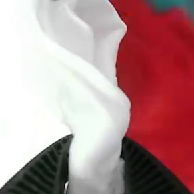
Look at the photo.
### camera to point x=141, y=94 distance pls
0.204 m

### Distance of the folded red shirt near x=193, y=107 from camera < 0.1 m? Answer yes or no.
no

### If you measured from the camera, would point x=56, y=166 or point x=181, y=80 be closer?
point x=56, y=166

